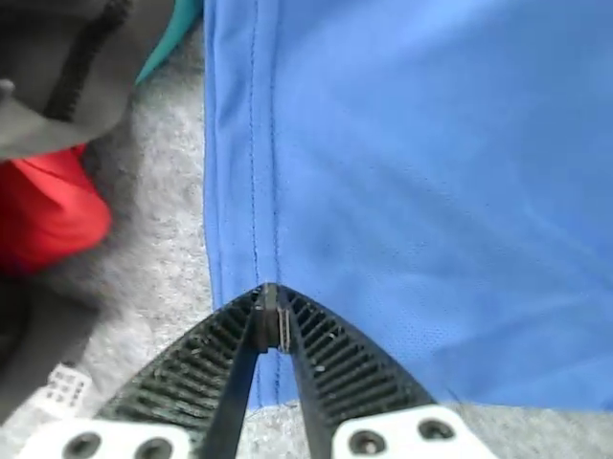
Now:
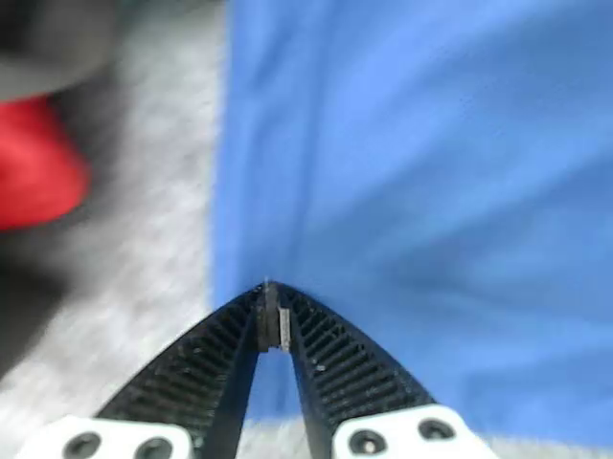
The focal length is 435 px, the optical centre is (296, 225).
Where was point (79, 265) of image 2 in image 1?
[106, 290]
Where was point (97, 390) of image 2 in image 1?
hidden
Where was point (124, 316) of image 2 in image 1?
[144, 331]
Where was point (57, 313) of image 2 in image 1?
[89, 334]
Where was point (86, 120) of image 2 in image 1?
[106, 171]
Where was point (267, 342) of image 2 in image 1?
on the gripper
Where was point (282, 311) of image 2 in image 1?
moved
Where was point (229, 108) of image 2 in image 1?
[215, 150]
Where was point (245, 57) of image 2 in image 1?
[223, 110]
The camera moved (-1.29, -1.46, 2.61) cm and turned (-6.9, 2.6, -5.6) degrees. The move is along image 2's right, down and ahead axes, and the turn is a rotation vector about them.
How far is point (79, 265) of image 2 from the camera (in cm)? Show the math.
Match in image 1: (106, 290)
Lens distortion: small
Without the rotation = (106, 290) rotated by (6.9, -2.6, 5.6) degrees = (81, 218)
Disparity in y = 218 - 265 = -47 px
Pixels from centre = 218 - 225 = -7 px
Depth = (focal length * move down - pixels from centre * move ahead) / disparity = (435 * (-1.46) - (-7) * 2.61) / (-47) = (-635.1 - (-18.27)) / (-47) = -616.83 / (-47) = 13.1 cm
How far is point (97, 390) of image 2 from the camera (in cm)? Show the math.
Match in image 1: hidden, so can't triangulate
Estimated depth: about 15.0 cm
